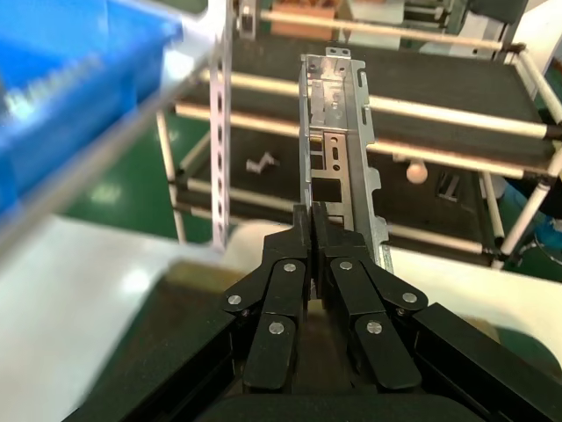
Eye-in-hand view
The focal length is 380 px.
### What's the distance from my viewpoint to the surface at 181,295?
Around 49.3 cm.

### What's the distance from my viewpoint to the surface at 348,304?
Around 10.1 cm.

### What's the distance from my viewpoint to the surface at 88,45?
Around 36.2 cm.

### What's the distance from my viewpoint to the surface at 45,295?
Around 57.8 cm.

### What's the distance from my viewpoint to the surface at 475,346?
Around 8.7 cm.

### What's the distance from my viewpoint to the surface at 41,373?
Around 49.1 cm.

